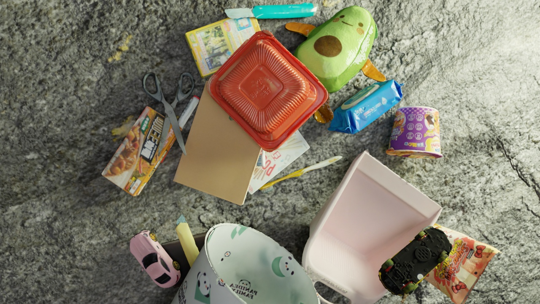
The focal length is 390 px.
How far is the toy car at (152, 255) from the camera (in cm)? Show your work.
Opposite edges: (134, 235), (175, 284)
True size ≈ 12.2 cm
Apparent size = √((175 − 134)² + (284 − 235)²) = 64 px
Depth = focal length × true size ÷ apparent size = 390 × 12.2 ÷ 64 = 74.3 cm
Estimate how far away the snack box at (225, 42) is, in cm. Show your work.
Opposite edges: (192, 56), (260, 29)
True size ≈ 13.9 cm
Apparent size = √((260 − 192)² + (56 − 29)²) = 73 px
Depth = focal length × true size ÷ apparent size = 390 × 13.9 ÷ 73 = 74.3 cm
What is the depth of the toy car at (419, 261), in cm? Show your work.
Opposite edges: (385, 288), (443, 231)
True size ≈ 15.7 cm
Apparent size = √((443 − 385)² + (288 − 231)²) = 81 px
Depth = focal length × true size ÷ apparent size = 390 × 15.7 ÷ 81 = 75.6 cm
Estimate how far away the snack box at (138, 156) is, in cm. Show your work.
Opposite edges: (163, 116), (117, 186)
True size ≈ 15.6 cm
Apparent size = √((163 − 117)² + (186 − 116)²) = 84 px
Depth = focal length × true size ÷ apparent size = 390 × 15.6 ÷ 84 = 72.4 cm
